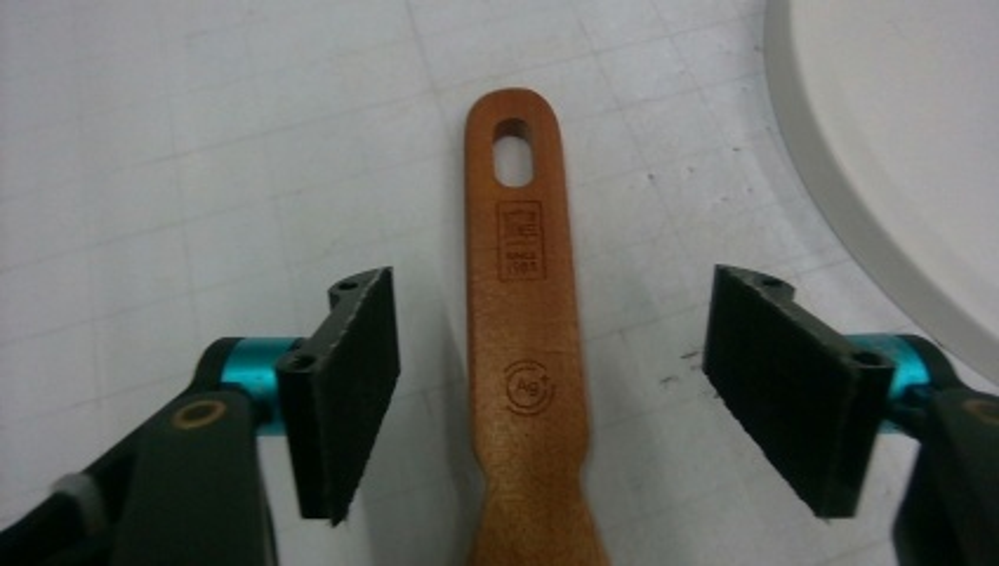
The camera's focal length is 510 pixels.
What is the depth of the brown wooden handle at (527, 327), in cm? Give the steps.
True span ~ 2.4 cm
Endpoints: (466, 328), (577, 327)
Span in pixels = sqrt((577 - 466)**2 + (328 - 327)**2) = 111 px
Depth = focal length * true span / span in pixels = 510 * 2.4 / 111 = 11.0 cm
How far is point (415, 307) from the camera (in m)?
0.121
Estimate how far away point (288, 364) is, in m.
0.065
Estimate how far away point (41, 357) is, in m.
0.117
